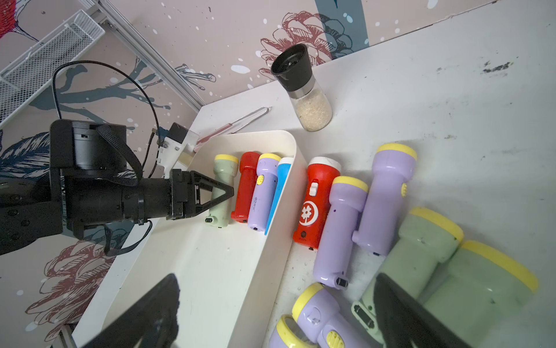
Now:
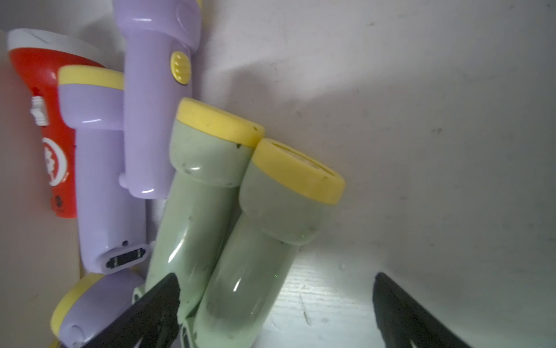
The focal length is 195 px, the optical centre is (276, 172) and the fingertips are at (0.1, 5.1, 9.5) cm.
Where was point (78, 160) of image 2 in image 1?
[330, 217]
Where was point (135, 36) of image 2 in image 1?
[386, 172]
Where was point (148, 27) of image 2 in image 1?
[395, 171]
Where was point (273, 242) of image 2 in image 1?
[485, 300]
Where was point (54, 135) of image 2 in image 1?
[316, 201]
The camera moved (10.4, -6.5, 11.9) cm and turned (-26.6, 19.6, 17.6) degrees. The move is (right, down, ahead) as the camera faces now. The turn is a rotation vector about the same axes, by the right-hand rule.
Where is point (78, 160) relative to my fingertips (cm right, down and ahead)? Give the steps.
Match in image 1: (330, 217)
Lens distortion: small
With the camera's turn undone = (330, 217) rotated by (26.6, -19.6, -17.6) degrees = (259, 117)
Shift in x = 259 - 78 = 181 px
Pixels from centre = 259 - 276 = -17 px
Depth = (focal length × move right - pixels from centre × move ahead) / shift = (195 × 10.4 - (-17) × 11.9) / 181 = (2028 - (-202.3)) / 181 = 2230.3 / 181 = 12.3 cm
Right of the camera = (x - centre x) × depth / focal length = (78 - 276) × 12.3 / 195 = -12.5 cm
Down from the camera = (y - centre y) × depth / focal length = (160 - 172) × 12.3 / 195 = -0.8 cm
From the fingertips = (right, down, depth) - fingertips = (-12.5, -0.8, 12.3) - (0.1, 5.1, 9.5) = (-12.6, -5.9, 2.8) cm
Between the fingers? no
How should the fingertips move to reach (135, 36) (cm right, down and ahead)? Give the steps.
Match in image 1: (386, 172)
Lens distortion: small
With the camera's turn undone = (386, 172) rotated by (26.6, -19.6, -17.6) degrees = (300, 55)
Shift in x = 300 - 135 = 165 px
Pixels from centre = 300 - 276 = 24 px
Depth = (focal length × move right - pixels from centre × move ahead) / shift = (195 × 10.4 - 24 × 11.9) / 165 = (2028 - 285.6) / 165 = 1742.4 / 165 = 10.6 cm
Right of the camera ≈ -7.7 cm
Down from the camera ≈ -6.9 cm
From the fingertips = (right, down, depth) - fingertips = (-7.7, -6.9, 10.6) - (0.1, 5.1, 9.5) = (-7.8, -12.0, 1.1) cm
Between the fingers? no
